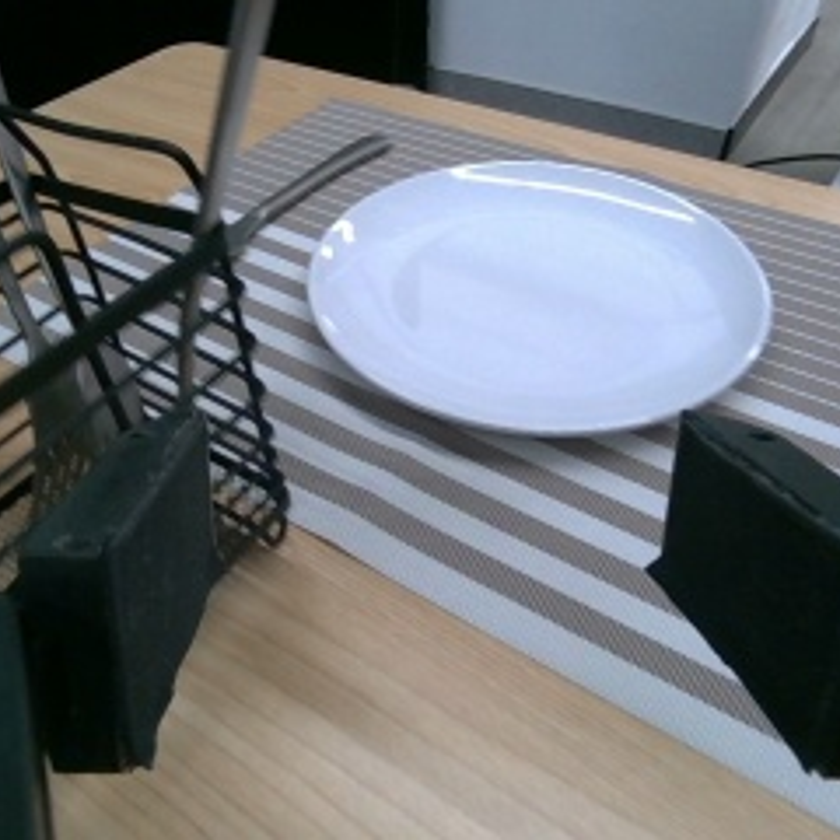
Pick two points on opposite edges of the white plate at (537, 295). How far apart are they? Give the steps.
Real size ≈ 19.6 cm
Opposite edges: (309, 297), (768, 297)
Size in the image = 768 − 309 = 459 px
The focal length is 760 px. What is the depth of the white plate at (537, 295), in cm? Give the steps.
Depth = focal length × real size / size in the image = 760 × 19.6 / 459 = 32.5 cm
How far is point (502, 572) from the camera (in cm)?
25.4
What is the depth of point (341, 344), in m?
0.312
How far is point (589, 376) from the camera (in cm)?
31.3
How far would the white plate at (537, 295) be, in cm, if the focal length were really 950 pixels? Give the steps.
Depth = focal length × real size / size in the image = 950 × 19.6 / 459 = 40.6 cm
